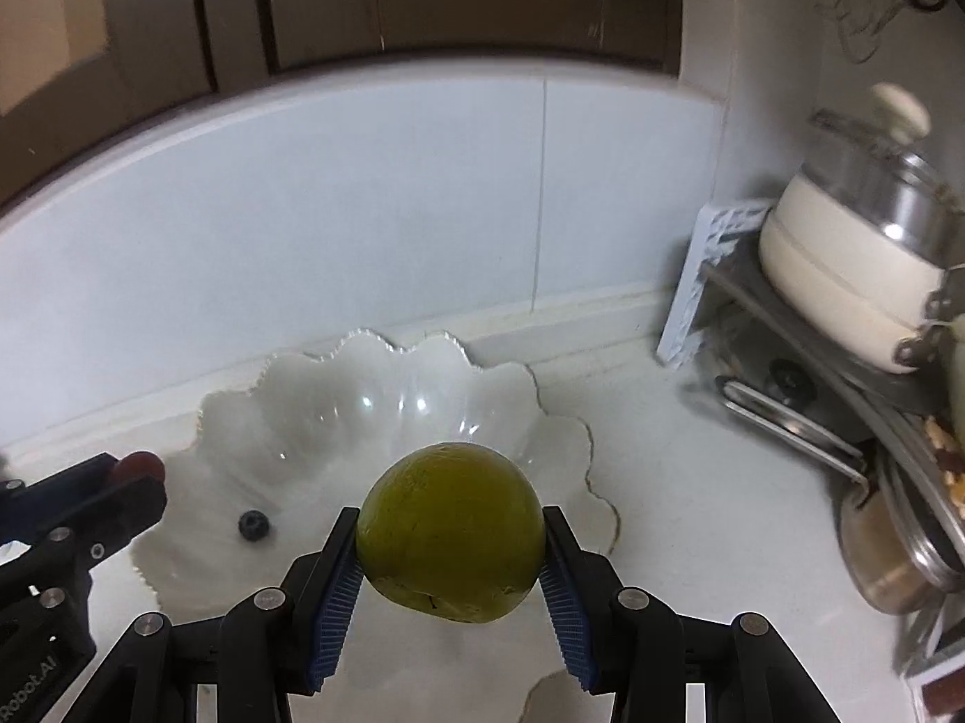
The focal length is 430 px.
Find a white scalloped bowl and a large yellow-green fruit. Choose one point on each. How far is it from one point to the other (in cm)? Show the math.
White scalloped bowl: pixel (298, 448), depth: about 30.8 cm
Large yellow-green fruit: pixel (449, 536), depth: about 8.9 cm
Gap across the image: about 11.4 cm
Depth gap = 30.8 - 8.9 = 21.9 cm
Distance = sqrt(gap across the image^2 + depth gap^2) = sqrt(11.4^2 + 21.9^2) = 24.7 cm
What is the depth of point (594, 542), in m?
0.205
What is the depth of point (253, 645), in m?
0.061
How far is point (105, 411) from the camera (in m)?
0.292
